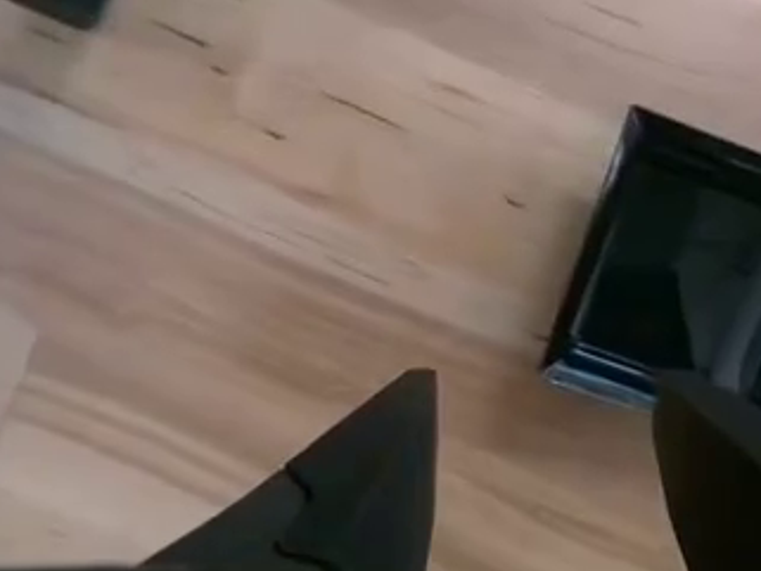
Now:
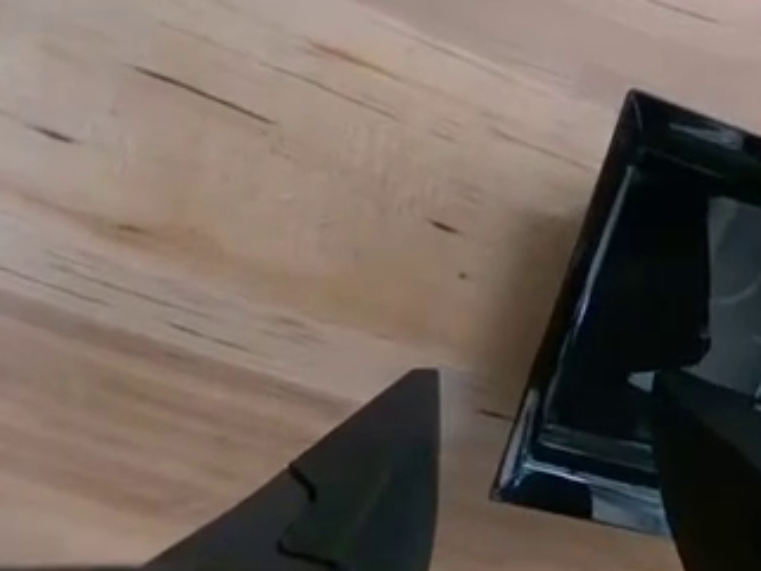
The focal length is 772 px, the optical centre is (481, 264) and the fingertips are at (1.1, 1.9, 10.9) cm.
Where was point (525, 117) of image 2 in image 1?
[569, 132]
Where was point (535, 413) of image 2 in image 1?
[566, 336]
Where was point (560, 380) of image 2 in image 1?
[586, 307]
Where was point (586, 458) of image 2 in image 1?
[607, 366]
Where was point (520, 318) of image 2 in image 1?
[556, 270]
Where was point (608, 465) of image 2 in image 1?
[621, 374]
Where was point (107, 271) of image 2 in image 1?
[296, 222]
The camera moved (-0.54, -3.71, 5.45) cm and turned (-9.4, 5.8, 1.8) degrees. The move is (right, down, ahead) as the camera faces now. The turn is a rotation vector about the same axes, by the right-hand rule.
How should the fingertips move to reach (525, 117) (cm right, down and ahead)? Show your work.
In image 1: (569, 132)
Lens distortion: small
Without the rotation = (569, 132) rotated by (9.4, -5.8, -1.8) degrees = (486, -4)
Disparity in y = -4 - 117 = -121 px
Pixels from centre = -4 - 264 = -268 px
Depth = (focal length · move down - pixels from centre · move ahead) / disparity = (772 · (-3.71) - (-268) · 5.45) / (-121) = (-2864.12 - (-1460.6)) / (-121) = -1403.52 / (-121) = 11.6 cm
Right of the camera = (x - centre x) · depth / focal length = (525 - 481) · 11.6 / 772 = 0.7 cm
Down from the camera = (y - centre y) · depth / focal length = (117 - 264) · 11.6 / 772 = -2.2 cm
From the fingertips = (right, down, depth) - fingertips = (0.7, -2.2, 11.6) - (1.1, 1.9, 10.9) = (-0.4, -4.1, 0.7) cm
Between the fingers? no
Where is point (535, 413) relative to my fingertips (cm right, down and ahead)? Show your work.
In image 1: (566, 336)
Lens distortion: small
Without the rotation = (566, 336) rotated by (9.4, -5.8, -1.8) degrees = (487, 207)
Disparity in y = 207 - 413 = -206 px
Pixels from centre = 207 - 264 = -57 px
Depth = (focal length · move down - pixels from centre · move ahead) / disparity = (772 · (-3.71) - (-57) · 5.45) / (-206) = (-2864.12 - (-310.65)) / (-206) = -2553.47 / (-206) = 12.4 cm
Right of the camera = (x - centre x) · depth / focal length = (535 - 481) · 12.4 / 772 = 0.9 cm
Down from the camera = (y - centre y) · depth / focal length = (413 - 264) · 12.4 / 772 = 2.4 cm
From the fingertips = (right, down, depth) - fingertips = (0.9, 2.4, 12.4) - (1.1, 1.9, 10.9) = (-0.2, 0.5, 1.5) cm
Between the fingers? maybe
